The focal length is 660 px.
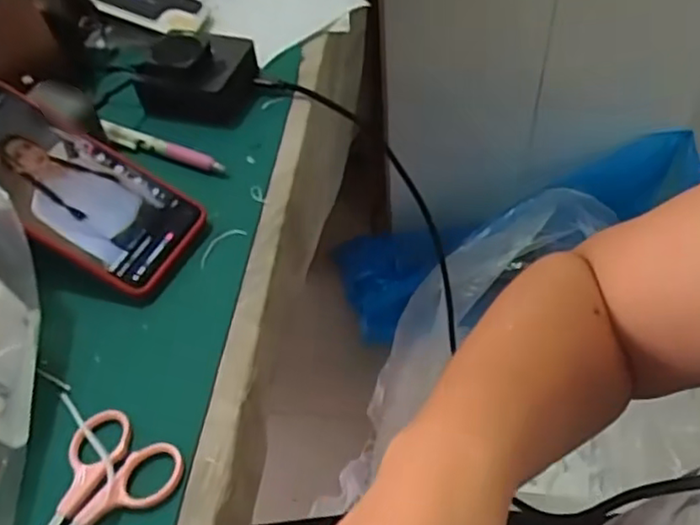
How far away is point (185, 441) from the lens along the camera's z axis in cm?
35.6

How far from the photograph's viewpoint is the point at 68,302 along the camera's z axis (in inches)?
16.76

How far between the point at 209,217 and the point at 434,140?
0.87 meters

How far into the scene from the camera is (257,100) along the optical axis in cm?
53.7

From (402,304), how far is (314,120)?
23.19 inches

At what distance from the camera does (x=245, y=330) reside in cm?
39.7

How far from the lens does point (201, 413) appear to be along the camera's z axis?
1.189 ft

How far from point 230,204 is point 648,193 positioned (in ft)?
3.37

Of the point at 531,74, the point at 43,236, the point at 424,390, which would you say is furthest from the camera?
the point at 531,74

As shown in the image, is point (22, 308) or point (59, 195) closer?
point (22, 308)

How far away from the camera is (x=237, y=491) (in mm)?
357

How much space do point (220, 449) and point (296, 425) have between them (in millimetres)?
797

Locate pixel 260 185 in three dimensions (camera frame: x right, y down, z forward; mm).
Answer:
(-63, -55, 474)

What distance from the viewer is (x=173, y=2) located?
1.968 ft

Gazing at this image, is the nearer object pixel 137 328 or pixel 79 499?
pixel 79 499

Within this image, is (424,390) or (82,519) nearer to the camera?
(82,519)

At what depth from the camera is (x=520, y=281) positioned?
35.3 centimetres

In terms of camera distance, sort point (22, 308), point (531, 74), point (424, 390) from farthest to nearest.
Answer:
point (531, 74) → point (424, 390) → point (22, 308)

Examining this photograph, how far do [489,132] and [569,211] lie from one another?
1.510 ft

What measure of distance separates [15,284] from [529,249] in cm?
67.5

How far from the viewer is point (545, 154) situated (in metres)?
1.38

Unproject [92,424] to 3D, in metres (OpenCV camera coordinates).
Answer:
(-0.138, 0.087, 0.361)

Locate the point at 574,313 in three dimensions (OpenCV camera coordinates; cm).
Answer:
(11.3, 2.5, 32.6)
